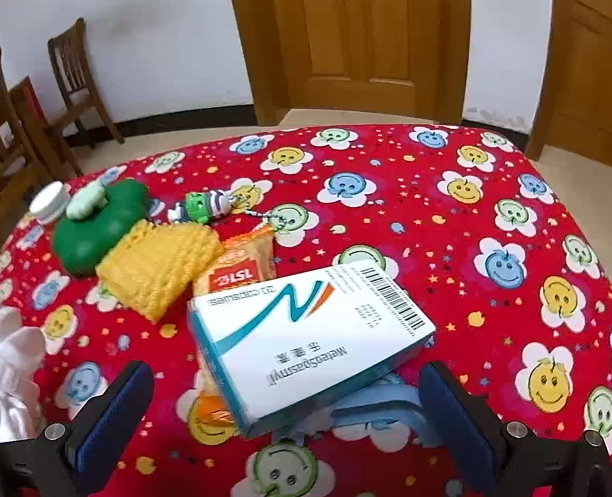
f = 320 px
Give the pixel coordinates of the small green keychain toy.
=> (207, 206)
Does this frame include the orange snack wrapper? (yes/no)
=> yes
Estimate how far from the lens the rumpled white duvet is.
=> not found
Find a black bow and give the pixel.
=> black bow not found
